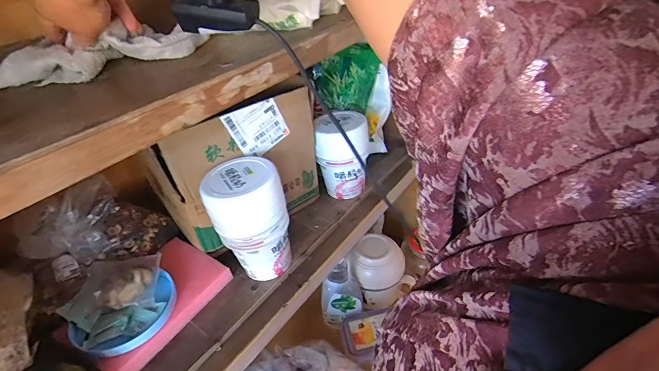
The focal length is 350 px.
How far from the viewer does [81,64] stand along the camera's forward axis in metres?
0.355

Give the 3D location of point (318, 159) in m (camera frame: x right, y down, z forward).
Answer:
(-0.019, -0.043, 0.591)

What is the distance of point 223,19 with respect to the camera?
29.9 centimetres

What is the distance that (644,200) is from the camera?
12.2 centimetres

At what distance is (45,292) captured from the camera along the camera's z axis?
46.6 centimetres

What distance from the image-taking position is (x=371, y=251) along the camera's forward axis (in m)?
0.756

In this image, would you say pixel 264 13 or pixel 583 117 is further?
pixel 264 13

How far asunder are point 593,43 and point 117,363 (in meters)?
0.509

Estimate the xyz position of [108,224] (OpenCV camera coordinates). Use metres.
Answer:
(-0.342, 0.060, 0.544)

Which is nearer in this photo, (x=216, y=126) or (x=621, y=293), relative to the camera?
(x=621, y=293)

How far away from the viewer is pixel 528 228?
0.157 metres

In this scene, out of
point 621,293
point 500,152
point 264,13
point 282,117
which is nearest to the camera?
point 621,293

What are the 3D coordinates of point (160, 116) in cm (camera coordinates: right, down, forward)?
(-13.5, -5.5, 28.0)

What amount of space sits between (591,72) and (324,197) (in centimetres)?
52.4

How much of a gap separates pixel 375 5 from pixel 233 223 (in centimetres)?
31.0

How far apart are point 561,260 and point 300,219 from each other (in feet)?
1.559

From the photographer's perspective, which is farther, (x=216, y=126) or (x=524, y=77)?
(x=216, y=126)

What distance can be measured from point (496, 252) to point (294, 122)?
1.289 feet

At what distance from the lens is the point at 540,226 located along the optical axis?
0.498ft

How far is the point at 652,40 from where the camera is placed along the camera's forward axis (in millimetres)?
127

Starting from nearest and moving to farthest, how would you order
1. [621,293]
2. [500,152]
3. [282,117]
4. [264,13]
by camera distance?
1. [621,293]
2. [500,152]
3. [264,13]
4. [282,117]

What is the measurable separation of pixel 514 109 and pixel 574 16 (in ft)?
0.124

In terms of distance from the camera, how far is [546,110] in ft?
0.452
